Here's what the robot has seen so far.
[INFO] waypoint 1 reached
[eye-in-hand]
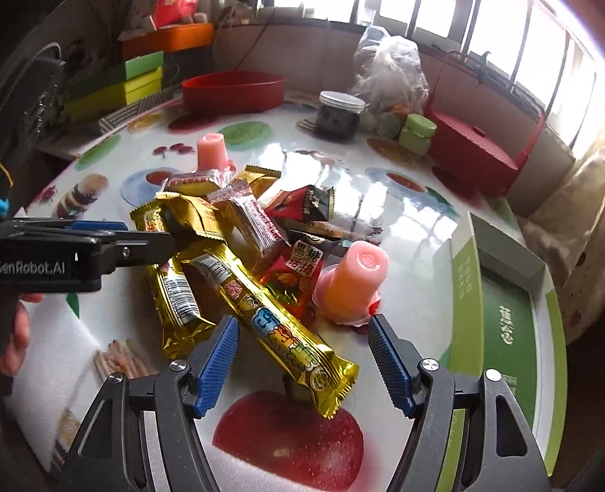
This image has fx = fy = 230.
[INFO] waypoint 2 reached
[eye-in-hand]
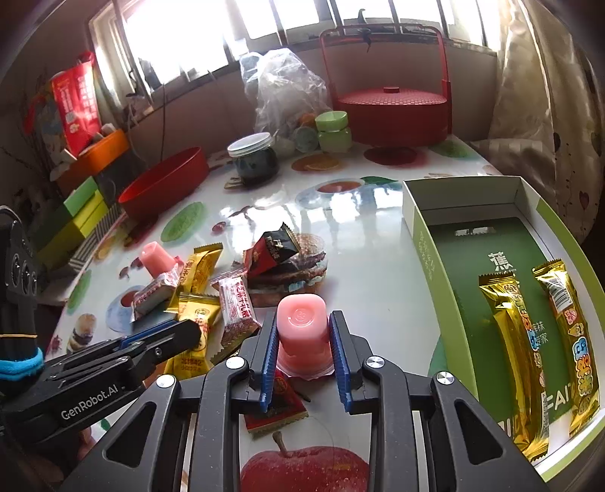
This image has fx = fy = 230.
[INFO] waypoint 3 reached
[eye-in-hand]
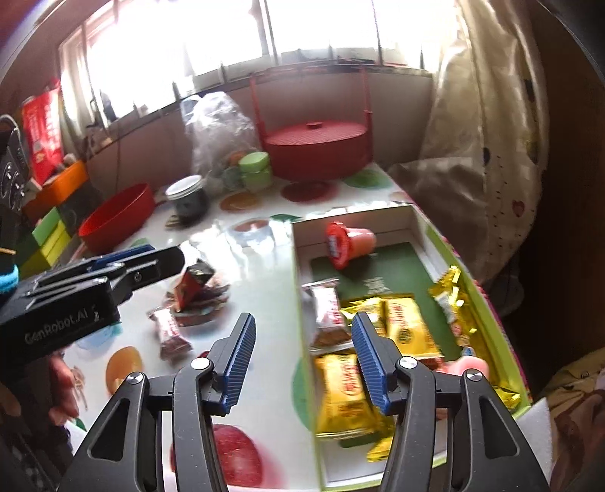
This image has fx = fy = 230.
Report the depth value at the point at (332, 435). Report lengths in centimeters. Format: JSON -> {"answer_cm": 11.3}
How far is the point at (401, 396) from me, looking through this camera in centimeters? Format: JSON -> {"answer_cm": 6.1}
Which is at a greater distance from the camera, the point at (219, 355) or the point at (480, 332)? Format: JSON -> {"answer": "point at (480, 332)"}
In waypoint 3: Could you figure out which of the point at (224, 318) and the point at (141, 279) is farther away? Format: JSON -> {"answer": "point at (224, 318)"}
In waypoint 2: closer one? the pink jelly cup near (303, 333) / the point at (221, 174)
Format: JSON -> {"answer": "pink jelly cup near (303, 333)"}
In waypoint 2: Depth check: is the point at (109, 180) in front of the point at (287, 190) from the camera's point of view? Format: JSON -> {"answer": false}
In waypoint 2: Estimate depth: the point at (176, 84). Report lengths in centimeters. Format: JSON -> {"answer_cm": 43.5}
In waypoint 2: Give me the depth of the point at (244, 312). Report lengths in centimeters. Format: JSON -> {"answer_cm": 15.6}
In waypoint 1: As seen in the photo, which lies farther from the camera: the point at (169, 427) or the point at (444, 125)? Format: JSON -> {"answer": "point at (444, 125)"}
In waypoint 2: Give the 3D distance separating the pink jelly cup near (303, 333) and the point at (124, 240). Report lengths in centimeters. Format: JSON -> {"answer_cm": 41.4}
